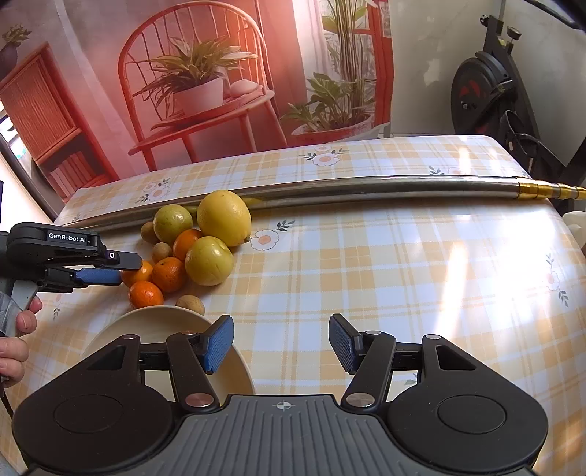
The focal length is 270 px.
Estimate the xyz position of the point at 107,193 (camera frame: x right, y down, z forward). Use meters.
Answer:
(-0.342, -0.123, 0.457)

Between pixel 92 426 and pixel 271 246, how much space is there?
25.4 centimetres

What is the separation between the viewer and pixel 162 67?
533 mm

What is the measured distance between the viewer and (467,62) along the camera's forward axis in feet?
2.313

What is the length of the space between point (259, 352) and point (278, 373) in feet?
0.081

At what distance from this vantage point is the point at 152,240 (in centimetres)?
32.0

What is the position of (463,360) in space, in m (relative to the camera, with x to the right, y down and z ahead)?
(0.057, 0.032, 0.066)

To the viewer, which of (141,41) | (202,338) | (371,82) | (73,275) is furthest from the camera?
(371,82)

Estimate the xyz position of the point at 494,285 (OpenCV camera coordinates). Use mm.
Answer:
(204, 28, 201)

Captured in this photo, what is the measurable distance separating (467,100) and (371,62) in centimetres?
47.6

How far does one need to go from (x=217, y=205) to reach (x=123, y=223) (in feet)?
0.599

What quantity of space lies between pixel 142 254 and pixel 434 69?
4.660ft

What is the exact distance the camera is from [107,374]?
6.0 centimetres

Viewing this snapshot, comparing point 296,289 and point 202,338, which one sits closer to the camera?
point 202,338

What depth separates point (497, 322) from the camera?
18.0 cm

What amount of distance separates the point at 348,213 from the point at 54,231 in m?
0.286

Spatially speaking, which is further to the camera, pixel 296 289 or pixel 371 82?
pixel 371 82

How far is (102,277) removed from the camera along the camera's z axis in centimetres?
25.3

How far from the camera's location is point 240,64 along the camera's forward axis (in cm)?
61.7

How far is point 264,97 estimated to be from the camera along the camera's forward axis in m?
0.727

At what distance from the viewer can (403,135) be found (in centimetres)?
120.7

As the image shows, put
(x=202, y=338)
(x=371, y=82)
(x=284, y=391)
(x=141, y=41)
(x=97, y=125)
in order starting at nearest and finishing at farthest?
(x=202, y=338) → (x=284, y=391) → (x=141, y=41) → (x=97, y=125) → (x=371, y=82)

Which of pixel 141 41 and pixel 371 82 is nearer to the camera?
pixel 141 41
